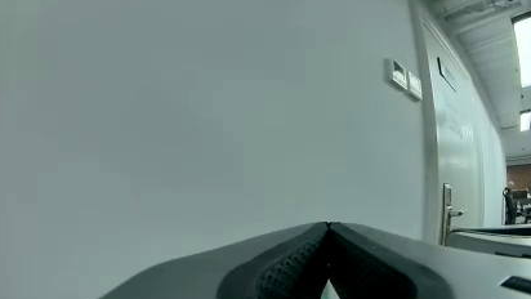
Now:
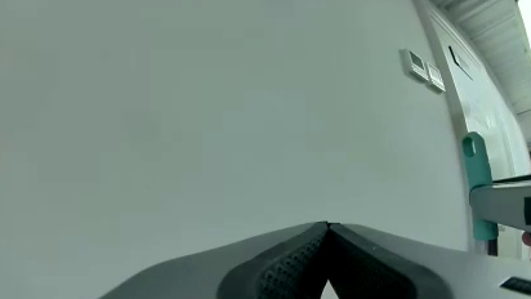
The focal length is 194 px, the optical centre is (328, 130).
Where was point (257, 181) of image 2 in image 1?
[253, 159]
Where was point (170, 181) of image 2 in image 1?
[191, 153]
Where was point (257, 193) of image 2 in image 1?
[252, 168]
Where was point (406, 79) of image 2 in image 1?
[386, 87]
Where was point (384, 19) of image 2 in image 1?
[377, 30]
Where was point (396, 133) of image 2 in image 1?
[367, 133]
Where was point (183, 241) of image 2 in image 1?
[196, 198]
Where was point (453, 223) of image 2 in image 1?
[408, 215]
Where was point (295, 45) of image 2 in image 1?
[293, 53]
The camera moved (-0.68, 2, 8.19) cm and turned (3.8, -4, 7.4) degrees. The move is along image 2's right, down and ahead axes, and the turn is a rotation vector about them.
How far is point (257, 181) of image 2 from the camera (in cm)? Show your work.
In image 1: (253, 159)
Lens distortion: small
With the camera's turn undone = (253, 159) rotated by (-3.8, 4, -7.4) degrees = (272, 180)
Disparity in x = 272 - 257 = 15 px
Pixels from centre = 272 - 328 = -56 px
Depth = (focal length × move right - pixels from centre × move ahead) / disparity = (194 × (-0.68) - (-56) × 8.19) / 15 = (-131.92 - (-458.64)) / 15 = 326.72 / 15 = 21.8 cm
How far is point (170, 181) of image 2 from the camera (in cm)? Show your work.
In image 1: (191, 153)
Lens distortion: too large to triangulate
Depth by eye ≈ 16.0 cm
